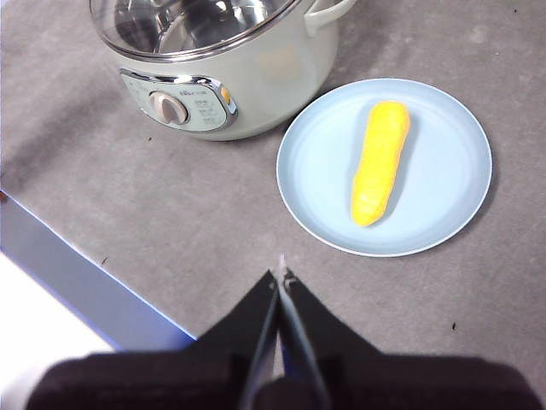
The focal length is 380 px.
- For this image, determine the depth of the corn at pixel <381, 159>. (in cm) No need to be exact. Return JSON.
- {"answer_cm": 36}
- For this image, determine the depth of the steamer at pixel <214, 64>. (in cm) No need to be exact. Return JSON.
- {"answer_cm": 33}
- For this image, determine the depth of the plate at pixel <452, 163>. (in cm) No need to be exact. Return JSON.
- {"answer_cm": 37}
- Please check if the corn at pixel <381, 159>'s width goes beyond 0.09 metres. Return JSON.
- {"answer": false}
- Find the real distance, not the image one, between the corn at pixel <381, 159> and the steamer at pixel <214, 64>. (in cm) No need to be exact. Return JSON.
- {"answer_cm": 17}
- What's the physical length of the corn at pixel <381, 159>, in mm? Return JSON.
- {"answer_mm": 128}
